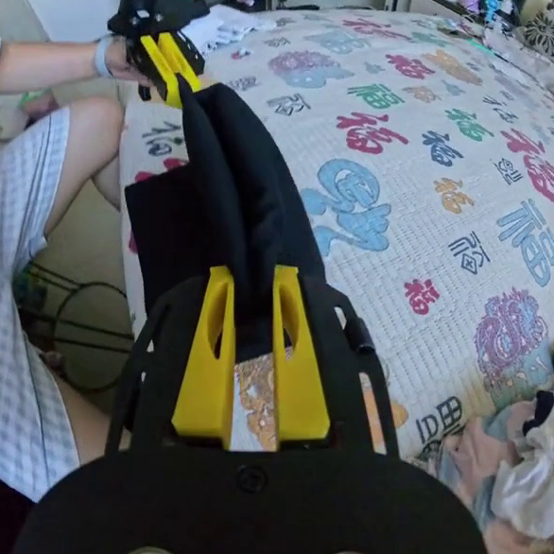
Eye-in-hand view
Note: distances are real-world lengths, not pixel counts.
d(point 169,250, point 335,75) ... 50.0 cm
dist point 416,212 to point 50,186 ... 59.0 cm
which nearer point 169,250 vs point 335,75 ... point 169,250
foreground pick, point 295,118 vs point 416,212 ... point 416,212
